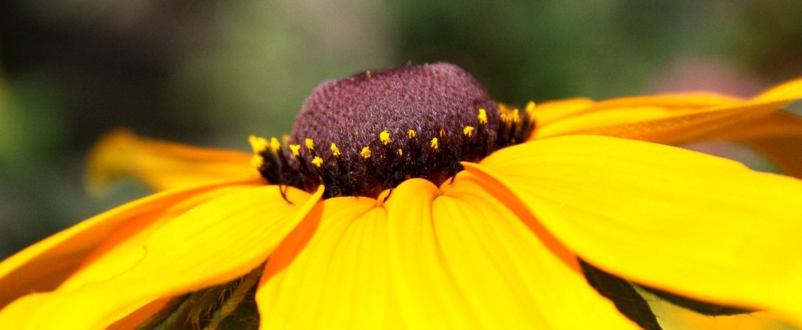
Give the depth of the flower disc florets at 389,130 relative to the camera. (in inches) roughly 3.1 in
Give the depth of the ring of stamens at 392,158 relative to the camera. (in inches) roughly 3.0 in
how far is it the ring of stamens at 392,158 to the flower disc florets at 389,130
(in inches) roughly 0.1 in
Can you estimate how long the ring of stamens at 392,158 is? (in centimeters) roughly 1.9 cm
